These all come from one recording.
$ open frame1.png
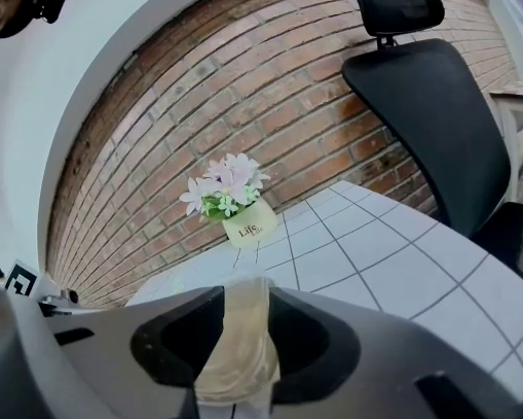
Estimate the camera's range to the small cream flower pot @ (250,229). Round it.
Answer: 33 centimetres
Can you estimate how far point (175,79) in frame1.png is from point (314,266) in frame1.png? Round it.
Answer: 57 centimetres
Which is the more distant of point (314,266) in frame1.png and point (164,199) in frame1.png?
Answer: Point (164,199) in frame1.png
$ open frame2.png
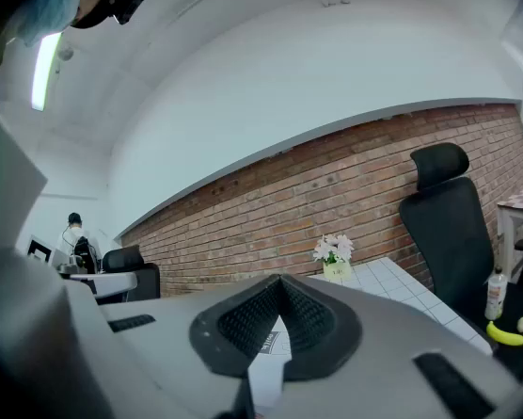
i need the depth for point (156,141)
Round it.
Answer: 111 centimetres
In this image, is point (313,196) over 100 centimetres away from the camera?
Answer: No
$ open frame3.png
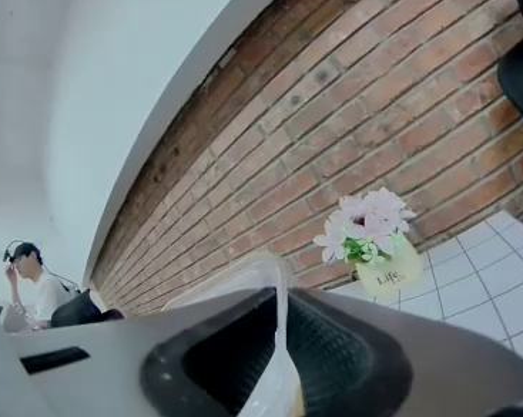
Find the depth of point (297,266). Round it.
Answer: 60 centimetres
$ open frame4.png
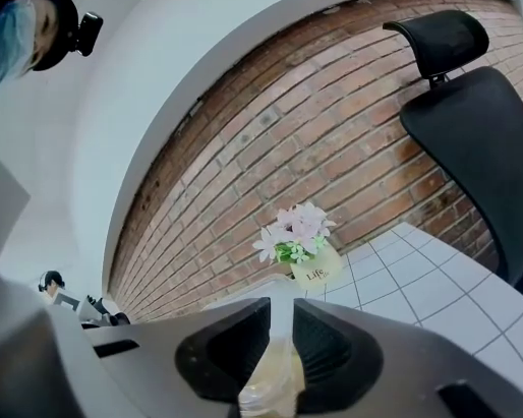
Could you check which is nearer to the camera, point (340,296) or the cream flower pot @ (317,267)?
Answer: Point (340,296)
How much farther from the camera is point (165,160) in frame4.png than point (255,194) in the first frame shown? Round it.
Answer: 35 centimetres
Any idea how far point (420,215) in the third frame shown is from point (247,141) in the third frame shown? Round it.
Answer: 47 centimetres
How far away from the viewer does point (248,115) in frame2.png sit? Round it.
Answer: 72 centimetres
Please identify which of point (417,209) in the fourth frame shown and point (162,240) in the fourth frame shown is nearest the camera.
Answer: Point (417,209) in the fourth frame shown
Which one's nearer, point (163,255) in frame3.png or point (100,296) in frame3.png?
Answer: Point (163,255) in frame3.png
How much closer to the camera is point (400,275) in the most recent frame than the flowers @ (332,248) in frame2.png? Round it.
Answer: 33 centimetres
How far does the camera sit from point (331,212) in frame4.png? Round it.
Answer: 40 centimetres
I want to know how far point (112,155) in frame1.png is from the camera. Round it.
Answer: 41 centimetres
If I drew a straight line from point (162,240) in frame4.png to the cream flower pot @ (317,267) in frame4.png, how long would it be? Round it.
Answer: 75 centimetres
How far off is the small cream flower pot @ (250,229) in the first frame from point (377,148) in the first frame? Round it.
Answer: 42 centimetres
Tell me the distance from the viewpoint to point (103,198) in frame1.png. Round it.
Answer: 46 centimetres
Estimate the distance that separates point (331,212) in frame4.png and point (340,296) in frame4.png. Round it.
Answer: 23 centimetres
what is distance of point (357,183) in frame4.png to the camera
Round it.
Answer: 37 centimetres
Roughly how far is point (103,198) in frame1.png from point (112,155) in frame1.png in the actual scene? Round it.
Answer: 20 centimetres
